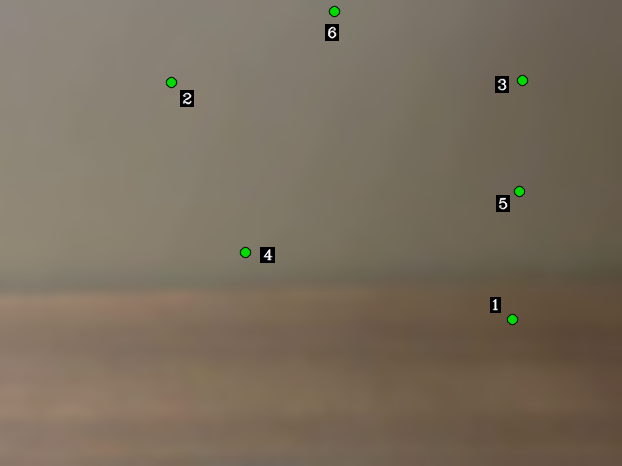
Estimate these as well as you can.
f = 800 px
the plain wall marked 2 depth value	59.0 cm
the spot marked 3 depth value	62.7 cm
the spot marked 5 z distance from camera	65.9 cm
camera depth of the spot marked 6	58.9 cm
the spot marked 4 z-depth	64.5 cm
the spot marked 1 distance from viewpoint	59.8 cm
